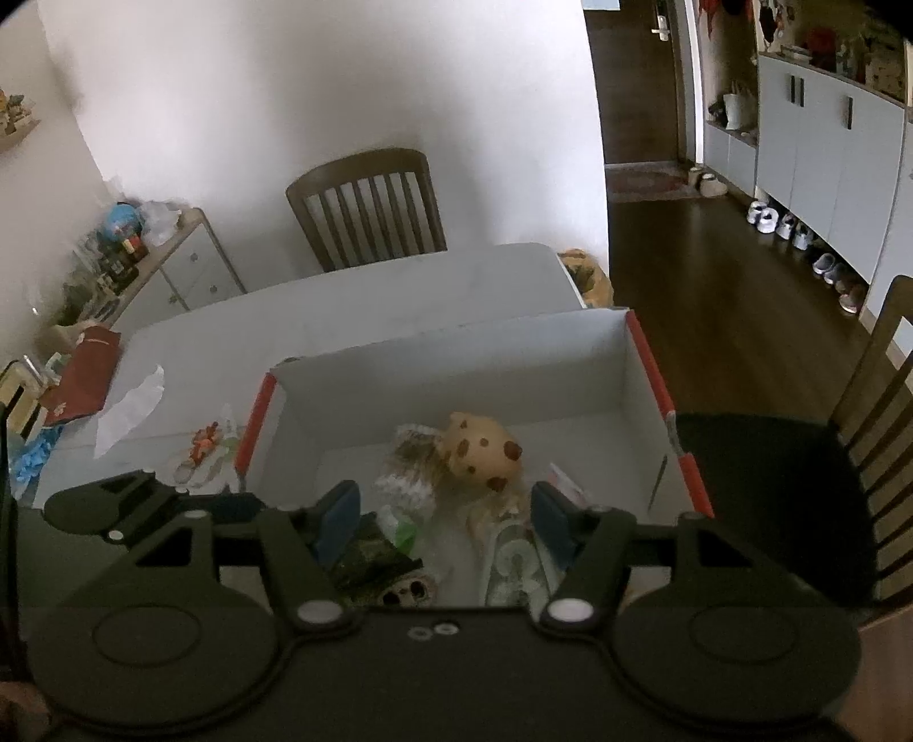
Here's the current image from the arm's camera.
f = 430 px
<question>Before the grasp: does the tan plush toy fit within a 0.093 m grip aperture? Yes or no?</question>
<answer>yes</answer>
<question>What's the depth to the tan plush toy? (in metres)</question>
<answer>0.252 m</answer>
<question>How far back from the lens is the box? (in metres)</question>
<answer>0.319 m</answer>
